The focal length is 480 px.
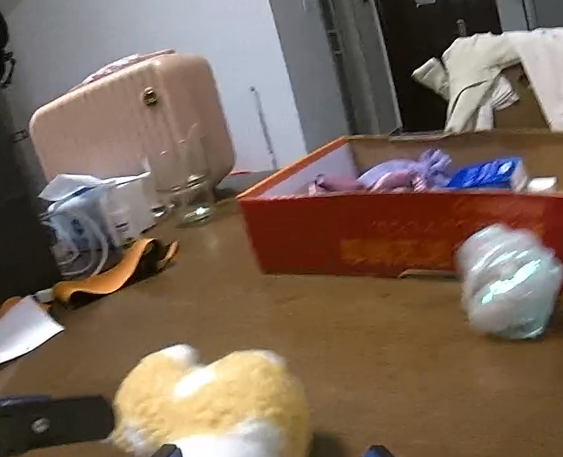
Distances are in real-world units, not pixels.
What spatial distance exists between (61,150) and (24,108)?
12.528ft

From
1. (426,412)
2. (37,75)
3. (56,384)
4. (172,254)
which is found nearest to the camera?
(426,412)

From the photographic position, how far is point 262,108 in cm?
299.6

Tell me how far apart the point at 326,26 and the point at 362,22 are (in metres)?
0.812

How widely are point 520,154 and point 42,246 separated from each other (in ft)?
1.769

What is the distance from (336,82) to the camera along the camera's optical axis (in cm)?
355.0

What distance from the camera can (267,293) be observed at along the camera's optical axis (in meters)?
0.385

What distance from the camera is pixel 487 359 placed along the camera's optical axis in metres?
0.242

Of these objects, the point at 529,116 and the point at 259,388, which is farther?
the point at 529,116

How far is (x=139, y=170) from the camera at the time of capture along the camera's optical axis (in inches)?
28.03

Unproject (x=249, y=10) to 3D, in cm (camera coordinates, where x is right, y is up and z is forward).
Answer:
(-18.4, 136.1, 275.3)

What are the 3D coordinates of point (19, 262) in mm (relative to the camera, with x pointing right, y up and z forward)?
(-295, -25, 489)

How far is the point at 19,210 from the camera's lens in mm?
490

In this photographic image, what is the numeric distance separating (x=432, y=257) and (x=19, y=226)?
1.421 ft

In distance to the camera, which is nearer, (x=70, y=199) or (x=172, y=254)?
(x=172, y=254)

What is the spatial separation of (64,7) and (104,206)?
3.488 metres

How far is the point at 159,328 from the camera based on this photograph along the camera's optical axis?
0.371 m

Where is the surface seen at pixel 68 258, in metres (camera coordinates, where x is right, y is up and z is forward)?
(-0.305, -0.032, 0.647)

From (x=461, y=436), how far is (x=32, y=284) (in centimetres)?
48.1

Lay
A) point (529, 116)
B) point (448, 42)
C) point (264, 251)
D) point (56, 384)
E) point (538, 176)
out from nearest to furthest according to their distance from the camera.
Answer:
point (56, 384)
point (264, 251)
point (538, 176)
point (529, 116)
point (448, 42)

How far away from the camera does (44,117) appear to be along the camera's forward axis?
0.725 meters

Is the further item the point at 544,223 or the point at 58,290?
the point at 58,290

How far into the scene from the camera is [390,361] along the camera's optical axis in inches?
10.35
